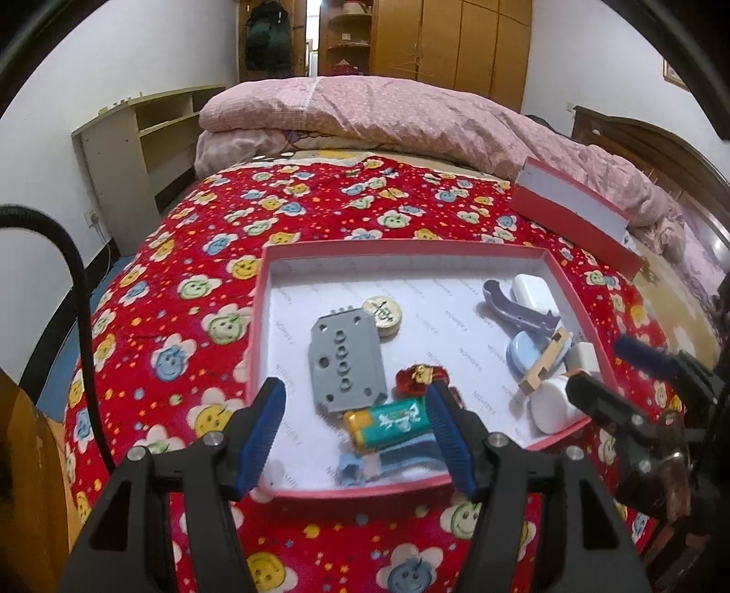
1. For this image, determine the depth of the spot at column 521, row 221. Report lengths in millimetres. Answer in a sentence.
The spot at column 521, row 221 sits 355 millimetres from the camera.
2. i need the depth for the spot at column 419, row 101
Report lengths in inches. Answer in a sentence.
In camera coordinates, the spot at column 419, row 101 has a depth of 22.4 inches.
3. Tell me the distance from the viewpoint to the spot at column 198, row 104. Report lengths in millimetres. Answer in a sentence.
Relative to the camera, the spot at column 198, row 104 sits at a depth of 1103 millimetres.
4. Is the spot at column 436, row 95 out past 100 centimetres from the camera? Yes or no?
No
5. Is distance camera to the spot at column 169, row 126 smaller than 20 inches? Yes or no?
No
